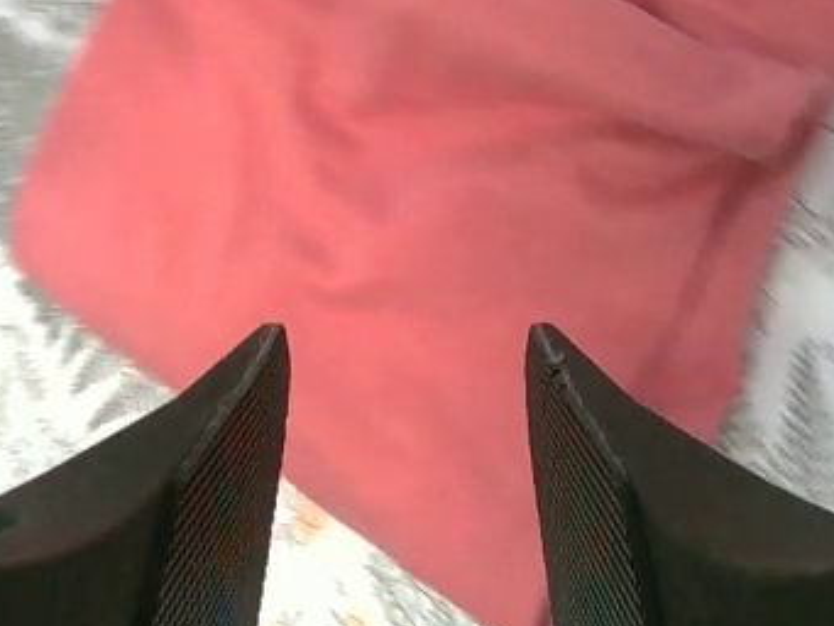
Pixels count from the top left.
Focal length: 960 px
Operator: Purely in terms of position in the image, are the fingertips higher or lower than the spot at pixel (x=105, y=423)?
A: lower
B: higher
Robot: B
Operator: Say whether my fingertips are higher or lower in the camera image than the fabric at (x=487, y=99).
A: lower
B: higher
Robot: A
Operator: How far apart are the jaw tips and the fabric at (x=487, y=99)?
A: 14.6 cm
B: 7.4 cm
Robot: A
